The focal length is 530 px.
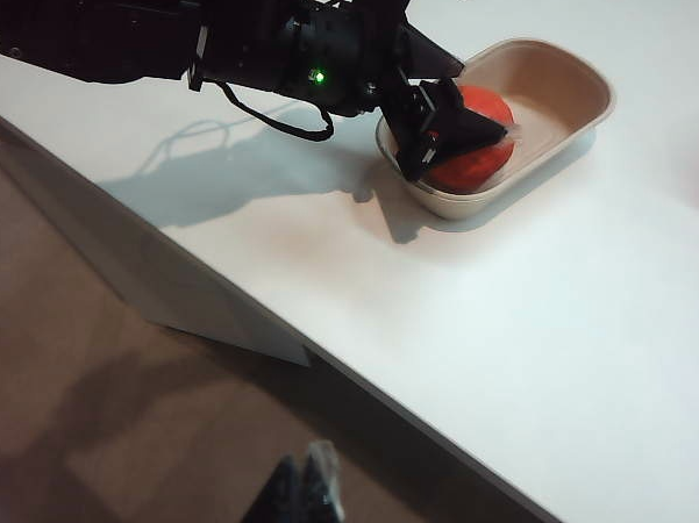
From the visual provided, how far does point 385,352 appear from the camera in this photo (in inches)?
14.15

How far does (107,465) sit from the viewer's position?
3.495 feet

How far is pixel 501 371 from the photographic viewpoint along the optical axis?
1.143ft

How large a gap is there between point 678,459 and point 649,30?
41.0 cm

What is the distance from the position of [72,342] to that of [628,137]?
1.191m

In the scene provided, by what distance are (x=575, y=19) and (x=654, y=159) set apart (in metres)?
0.189

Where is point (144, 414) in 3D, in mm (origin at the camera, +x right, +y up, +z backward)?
(-428, -320, -1113)

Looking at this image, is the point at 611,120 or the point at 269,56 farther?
the point at 611,120

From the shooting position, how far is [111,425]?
1106 millimetres

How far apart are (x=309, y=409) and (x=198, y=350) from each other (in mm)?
289

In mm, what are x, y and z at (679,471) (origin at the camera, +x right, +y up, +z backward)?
(194, -124, -311)

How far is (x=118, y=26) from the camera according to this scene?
25.2 cm

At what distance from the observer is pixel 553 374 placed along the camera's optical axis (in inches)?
13.59

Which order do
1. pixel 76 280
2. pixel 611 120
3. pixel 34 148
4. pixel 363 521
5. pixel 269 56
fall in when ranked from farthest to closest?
pixel 76 280 → pixel 363 521 → pixel 34 148 → pixel 611 120 → pixel 269 56

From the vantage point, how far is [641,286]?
375mm

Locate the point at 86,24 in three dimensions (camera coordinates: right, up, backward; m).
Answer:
(-0.122, 0.110, -0.246)

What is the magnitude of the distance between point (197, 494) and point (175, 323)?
347mm

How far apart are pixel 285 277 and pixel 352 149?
0.445 feet

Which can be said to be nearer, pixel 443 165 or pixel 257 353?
pixel 443 165

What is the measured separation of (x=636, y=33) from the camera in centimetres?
51.6

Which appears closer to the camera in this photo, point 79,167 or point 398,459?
point 79,167

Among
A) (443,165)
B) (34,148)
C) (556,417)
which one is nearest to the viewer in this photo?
(556,417)

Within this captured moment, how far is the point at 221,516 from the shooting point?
100.6 cm
